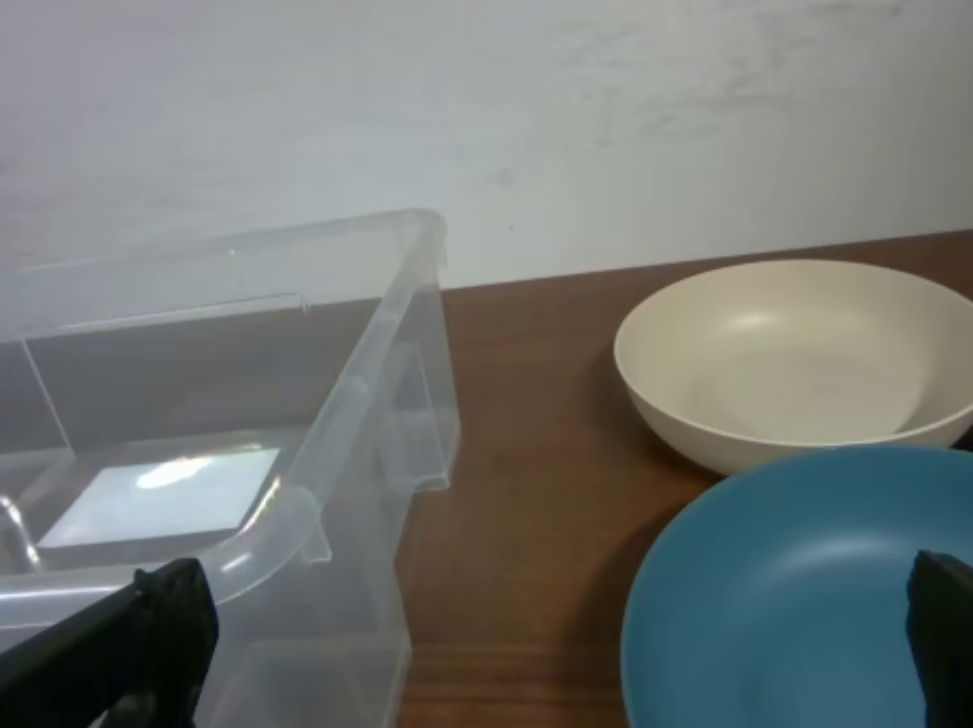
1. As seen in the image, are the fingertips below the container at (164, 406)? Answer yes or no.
yes
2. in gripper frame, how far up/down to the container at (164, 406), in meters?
0.156 meters down
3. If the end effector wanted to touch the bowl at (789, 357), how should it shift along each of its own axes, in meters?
0.158 meters to the right, then 0.124 meters down, then 0.335 meters forward
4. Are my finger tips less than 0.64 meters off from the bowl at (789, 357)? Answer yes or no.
yes
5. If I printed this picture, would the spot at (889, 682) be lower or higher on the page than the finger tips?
lower
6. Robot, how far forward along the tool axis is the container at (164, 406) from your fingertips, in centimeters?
about 32.2 centimeters
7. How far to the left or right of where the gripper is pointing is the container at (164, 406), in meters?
0.254 meters to the left
